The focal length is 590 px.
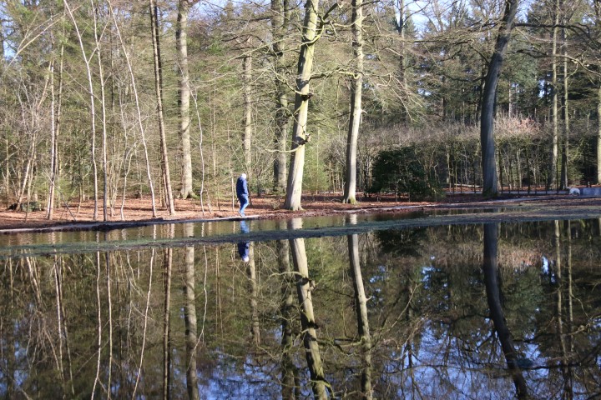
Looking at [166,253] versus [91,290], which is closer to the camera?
[91,290]

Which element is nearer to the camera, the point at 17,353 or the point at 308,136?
the point at 17,353

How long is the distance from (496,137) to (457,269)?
25.2 m

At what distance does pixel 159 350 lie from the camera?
190 inches

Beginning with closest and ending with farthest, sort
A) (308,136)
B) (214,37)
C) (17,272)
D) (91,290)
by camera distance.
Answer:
(91,290) → (17,272) → (308,136) → (214,37)

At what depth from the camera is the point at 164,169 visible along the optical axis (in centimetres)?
2170

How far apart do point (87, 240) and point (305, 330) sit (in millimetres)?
9728

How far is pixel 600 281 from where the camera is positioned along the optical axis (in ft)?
22.2

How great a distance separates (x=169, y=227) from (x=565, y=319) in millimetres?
13603

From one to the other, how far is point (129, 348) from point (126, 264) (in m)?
4.98

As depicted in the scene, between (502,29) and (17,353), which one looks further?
(502,29)

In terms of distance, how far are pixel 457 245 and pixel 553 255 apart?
2.01 m

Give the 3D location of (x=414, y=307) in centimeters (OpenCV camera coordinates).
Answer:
(115, 108, 595)

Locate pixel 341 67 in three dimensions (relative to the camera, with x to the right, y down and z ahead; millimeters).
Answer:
(1542, -4969, 22000)

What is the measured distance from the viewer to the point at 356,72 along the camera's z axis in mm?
23031

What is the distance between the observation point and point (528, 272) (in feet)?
24.8

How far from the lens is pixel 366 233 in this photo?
13539mm

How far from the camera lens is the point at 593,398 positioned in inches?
137

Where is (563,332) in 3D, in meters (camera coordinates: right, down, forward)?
(2.12, 1.08, 4.77)

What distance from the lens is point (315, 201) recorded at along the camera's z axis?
1115 inches

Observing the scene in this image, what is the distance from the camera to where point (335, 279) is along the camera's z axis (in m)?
7.79

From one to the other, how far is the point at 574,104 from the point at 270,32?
25.1m

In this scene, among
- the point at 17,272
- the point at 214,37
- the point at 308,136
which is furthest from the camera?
the point at 214,37
